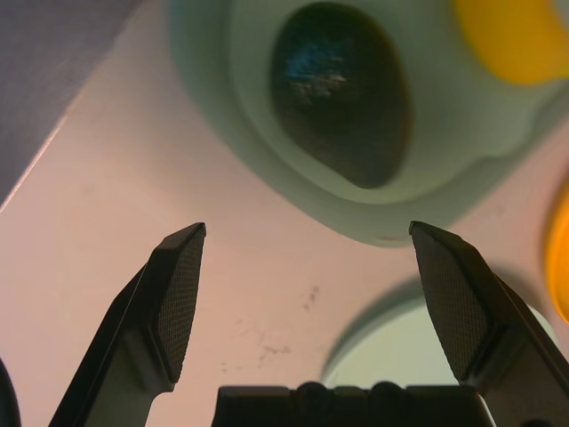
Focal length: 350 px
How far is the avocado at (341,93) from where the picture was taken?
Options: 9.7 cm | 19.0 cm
19.0 cm
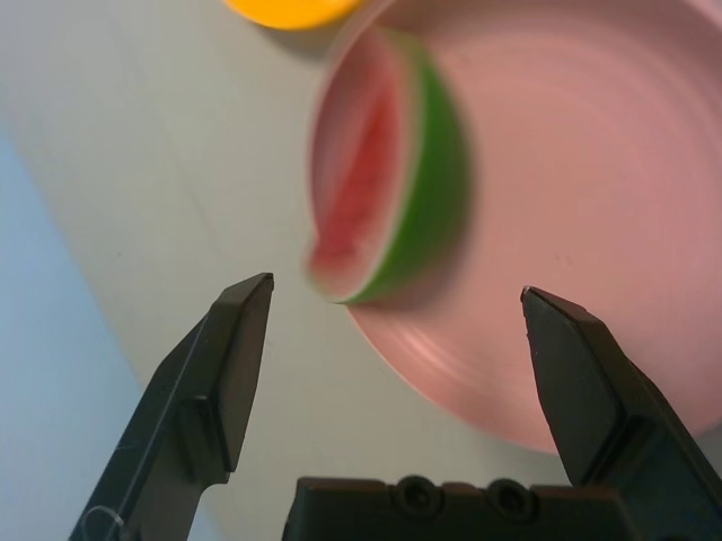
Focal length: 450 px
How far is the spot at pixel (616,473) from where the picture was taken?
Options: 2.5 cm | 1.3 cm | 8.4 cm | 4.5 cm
8.4 cm
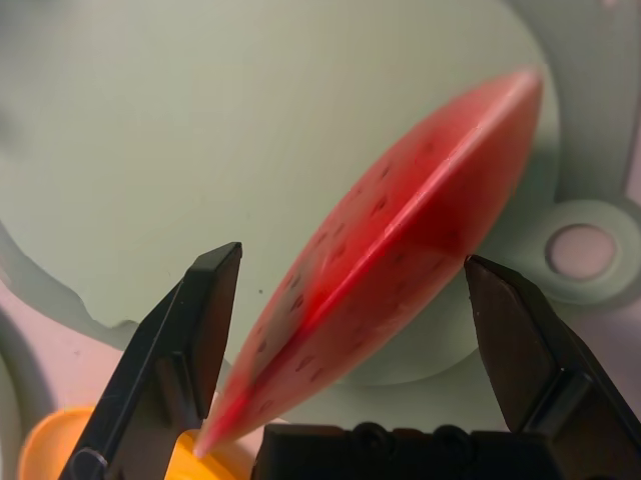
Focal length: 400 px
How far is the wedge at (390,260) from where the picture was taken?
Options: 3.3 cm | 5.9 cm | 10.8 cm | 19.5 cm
10.8 cm
